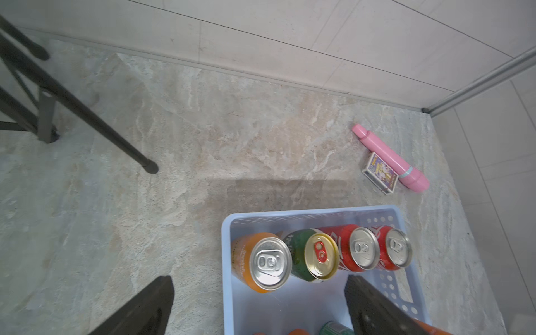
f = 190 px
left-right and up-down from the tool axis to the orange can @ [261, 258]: right: 0.1 cm, down: 8.7 cm
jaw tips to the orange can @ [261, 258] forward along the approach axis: 8.8 cm
